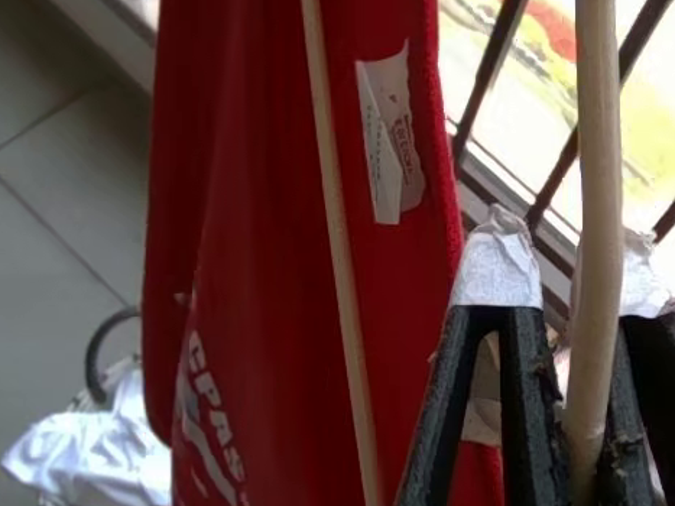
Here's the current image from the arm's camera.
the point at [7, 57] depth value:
1585 mm
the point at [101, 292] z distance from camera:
1401 mm
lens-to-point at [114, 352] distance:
1055 mm
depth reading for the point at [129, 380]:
1050 mm
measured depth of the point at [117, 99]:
1554 mm
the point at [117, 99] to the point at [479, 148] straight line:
684 mm
